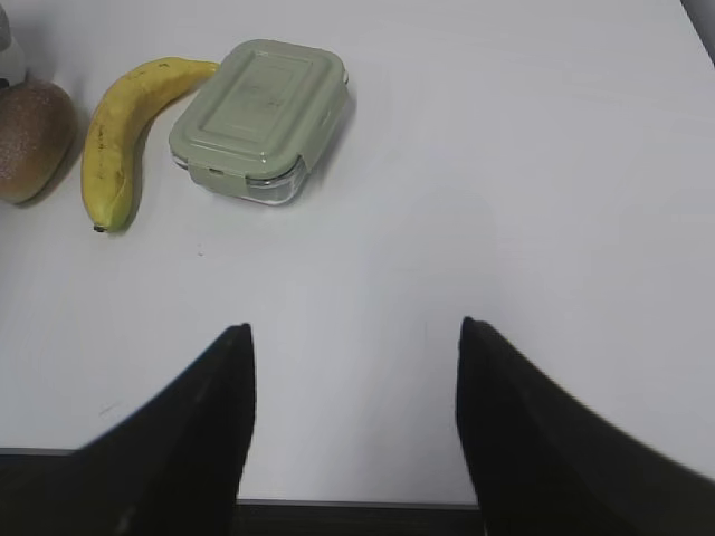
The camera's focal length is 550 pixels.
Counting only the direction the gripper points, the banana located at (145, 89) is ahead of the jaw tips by 39.4 cm.
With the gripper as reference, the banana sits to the left.
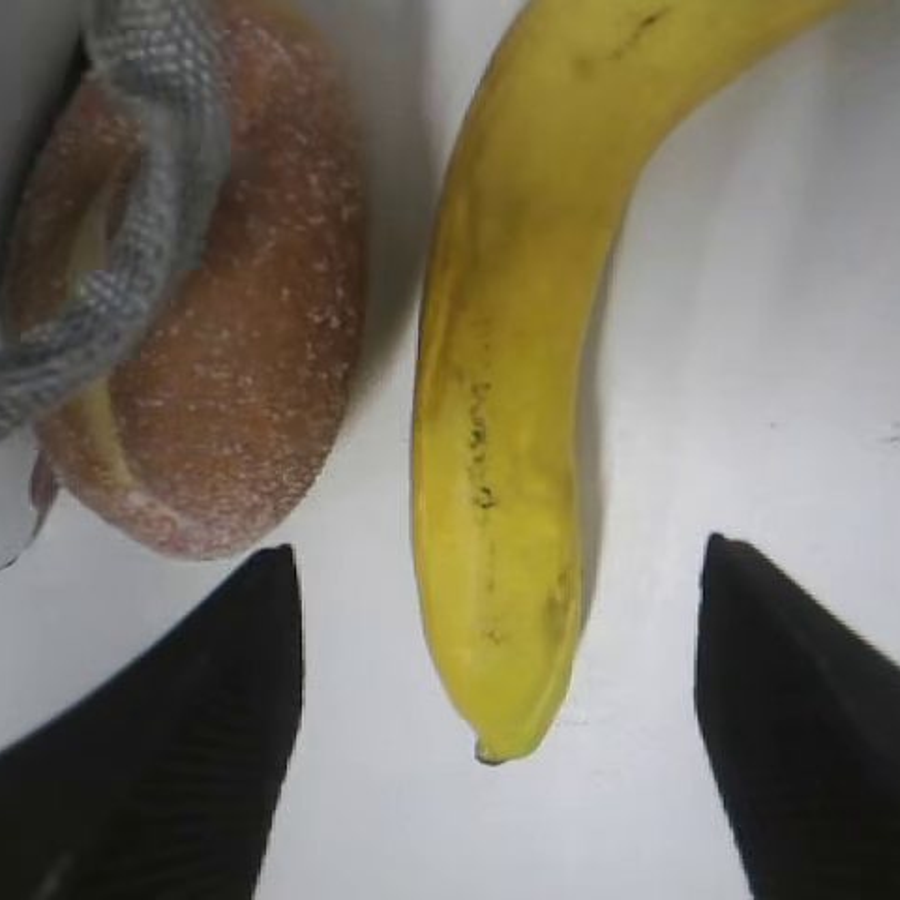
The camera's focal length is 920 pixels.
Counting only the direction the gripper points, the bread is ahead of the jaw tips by 6.0 cm.
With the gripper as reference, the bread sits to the left.
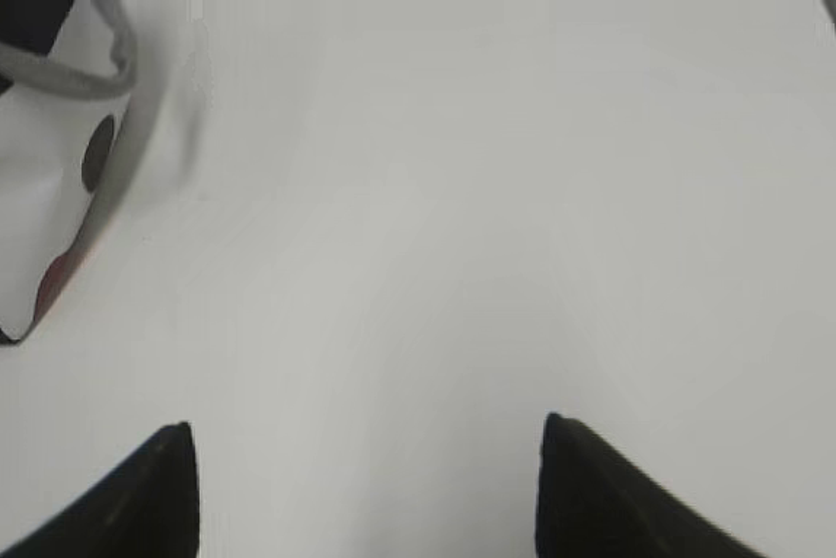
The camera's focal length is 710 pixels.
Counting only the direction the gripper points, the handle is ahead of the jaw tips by 25.8 cm.
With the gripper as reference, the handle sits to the left.
